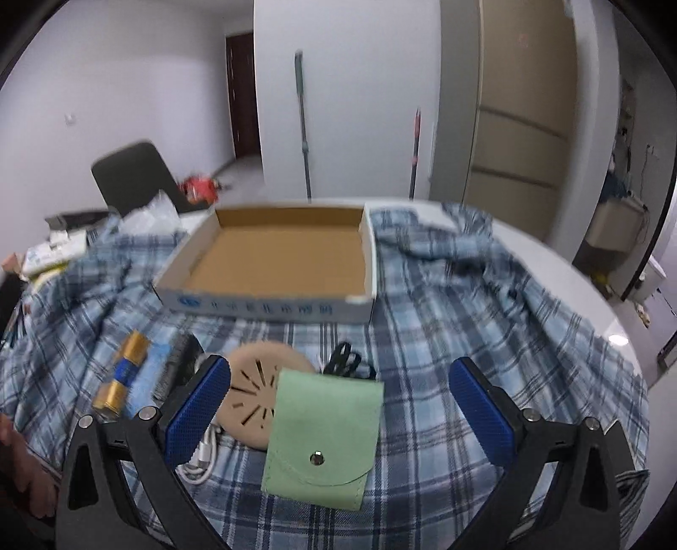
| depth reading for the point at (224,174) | 3167 mm |
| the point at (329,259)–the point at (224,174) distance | 3558 mm |
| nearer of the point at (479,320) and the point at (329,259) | the point at (479,320) |
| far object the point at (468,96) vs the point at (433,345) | the point at (468,96) |
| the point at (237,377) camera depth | 161 mm |
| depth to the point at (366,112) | 1125 mm |
